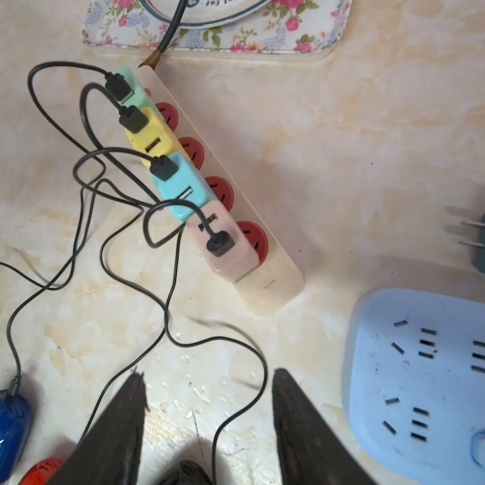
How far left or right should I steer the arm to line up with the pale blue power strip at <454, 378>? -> 0.138 meters to the right
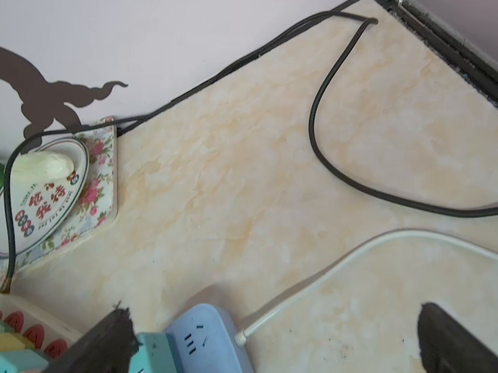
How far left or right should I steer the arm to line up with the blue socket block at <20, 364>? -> 0.247 meters to the left
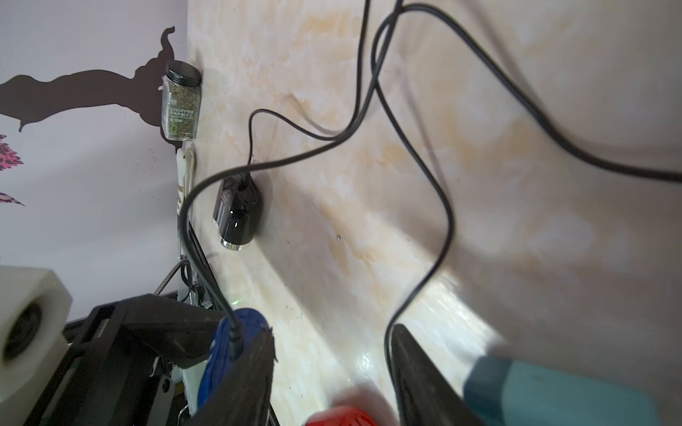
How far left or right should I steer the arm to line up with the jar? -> 0.226 meters to the left
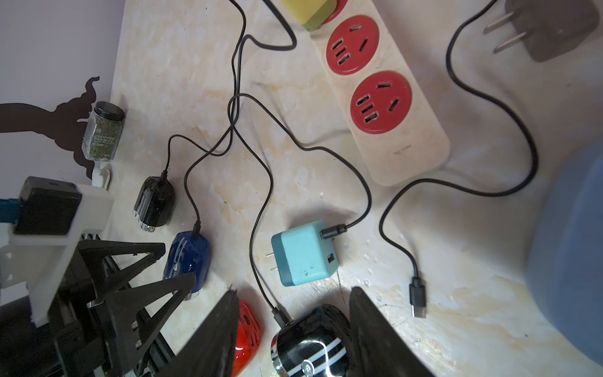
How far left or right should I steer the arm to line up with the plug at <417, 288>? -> 0.083 meters to the right
